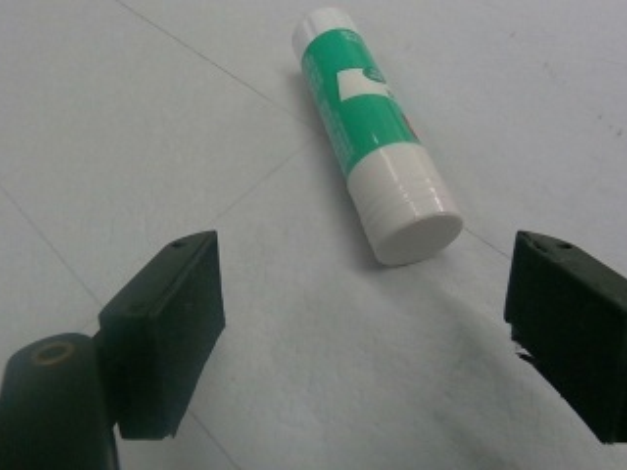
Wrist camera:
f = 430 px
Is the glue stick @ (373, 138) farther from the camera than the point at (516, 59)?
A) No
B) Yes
A
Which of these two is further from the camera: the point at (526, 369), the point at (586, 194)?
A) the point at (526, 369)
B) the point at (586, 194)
B
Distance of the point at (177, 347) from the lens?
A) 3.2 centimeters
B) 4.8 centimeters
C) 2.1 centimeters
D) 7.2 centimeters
D
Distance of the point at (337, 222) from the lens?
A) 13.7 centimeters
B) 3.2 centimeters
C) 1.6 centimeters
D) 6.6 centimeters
A
